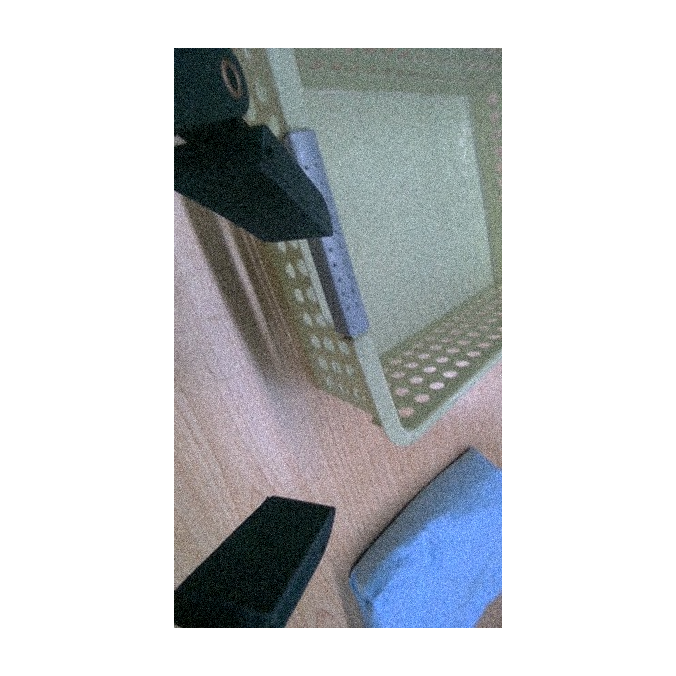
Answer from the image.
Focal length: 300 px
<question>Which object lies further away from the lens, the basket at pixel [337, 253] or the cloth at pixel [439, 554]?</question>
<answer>Between the basket at pixel [337, 253] and the cloth at pixel [439, 554], the object deeper in the scene is the cloth.</answer>
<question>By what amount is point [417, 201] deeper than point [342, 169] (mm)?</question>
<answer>Taking point [342, 169] as the reference, point [417, 201] is farther away by 48 millimetres.</answer>
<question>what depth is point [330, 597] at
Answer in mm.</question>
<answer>The photo places point [330, 597] at a depth of 236 millimetres.</answer>
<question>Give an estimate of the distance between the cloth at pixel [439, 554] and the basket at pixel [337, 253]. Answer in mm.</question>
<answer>Straight-line distance, the cloth at pixel [439, 554] to the basket at pixel [337, 253]: 277 millimetres.</answer>
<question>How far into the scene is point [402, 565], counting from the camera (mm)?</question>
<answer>The distance between the lens and point [402, 565] is 231 millimetres.</answer>
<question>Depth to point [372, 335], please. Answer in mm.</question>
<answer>From the lens, point [372, 335] is about 243 millimetres away.</answer>
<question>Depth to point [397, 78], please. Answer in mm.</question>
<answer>Seen from the camera, point [397, 78] lies at a depth of 219 millimetres.</answer>
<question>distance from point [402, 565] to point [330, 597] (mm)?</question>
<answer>A string stretched from point [402, 565] to point [330, 597] would measure 64 millimetres.</answer>
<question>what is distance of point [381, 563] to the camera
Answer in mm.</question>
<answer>The z-distance from the camera to point [381, 563] is 231 millimetres.</answer>
